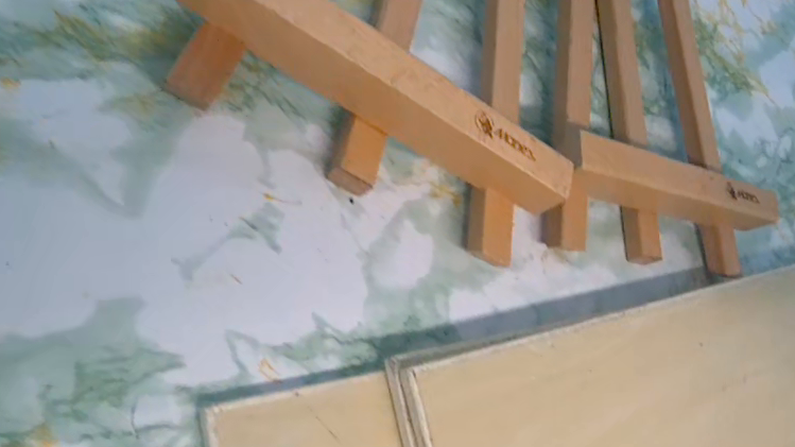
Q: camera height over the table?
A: The lens's height over the table is 11.3 in.
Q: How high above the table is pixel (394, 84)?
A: Measured up from the table, pixel (394, 84) is at 1.9 in.
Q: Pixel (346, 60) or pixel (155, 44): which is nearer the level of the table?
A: The one that's lower is pixel (155, 44).
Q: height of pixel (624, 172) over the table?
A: Measured up from the table, pixel (624, 172) is at 1.8 in.
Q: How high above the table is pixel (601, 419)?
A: Pixel (601, 419) is 0.7 in above the table.
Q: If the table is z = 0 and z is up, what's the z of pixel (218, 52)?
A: Pixel (218, 52) is 0.8 in above the table.
